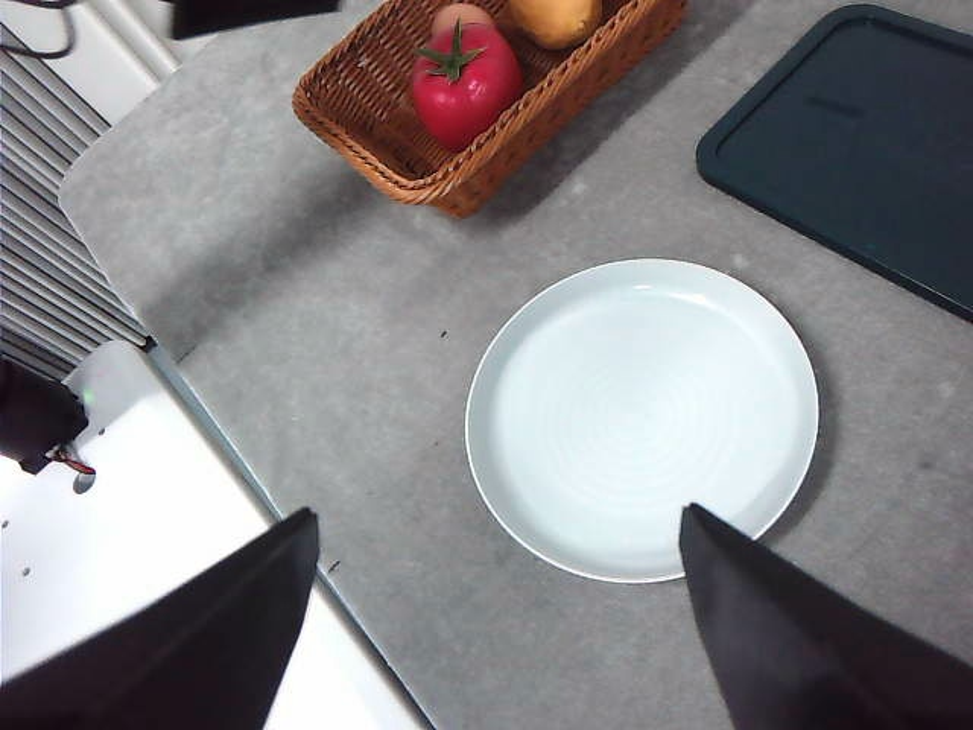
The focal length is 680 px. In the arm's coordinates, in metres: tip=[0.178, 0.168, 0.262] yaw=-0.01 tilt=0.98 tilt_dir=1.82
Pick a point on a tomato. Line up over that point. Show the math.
Tomato: at (464, 79)
Where the gripper would land: (682, 692)
Offset right in the picture ≈ -0.086 m
Offset up in the picture ≈ 0.370 m
Picture right, in the arm's axes = (cos(yaw), sin(yaw)) = (cos(-0.01), sin(-0.01)) = (1.000, -0.010)
Picture up, in the arm's axes = (-sin(yaw), cos(yaw)) = (0.010, 1.000)
Move = offset right × picture right + offset up × picture up = -0.086 × (1.000, -0.010) + 0.370 × (0.010, 1.000) = (-0.082, 0.371) m
Target = tip + move = (0.178, 0.168) + (-0.082, 0.371) = (0.096, 0.539) m
Length of the move = √((-0.082)² + 0.371²) = 0.380 m
Lined up before moving (within 0.02 m)? 0.380 ≥ 0.02, so no
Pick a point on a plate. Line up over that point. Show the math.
Plate: at (642, 418)
Where the gripper would land: (682, 692)
Offset right in the picture ≈ -0.001 m
Offset up in the picture ≈ 0.135 m
Picture right, in the arm's axes = (cos(yaw), sin(yaw)) = (cos(-0.01), sin(-0.01)) = (1.000, -0.010)
Picture up, in the arm's axes = (-sin(yaw), cos(yaw)) = (0.010, 1.000)
Move = offset right × picture right + offset up × picture up = -0.001 × (1.000, -0.010) + 0.135 × (0.010, 1.000) = (0.000, 0.135) m
Target = tip + move = (0.178, 0.168) + (0.000, 0.135) = (0.178, 0.303) m
Length of the move = √(0.000² + 0.135²) = 0.135 m
Lined up before moving (within 0.02 m)? 0.135 ≥ 0.02, so no
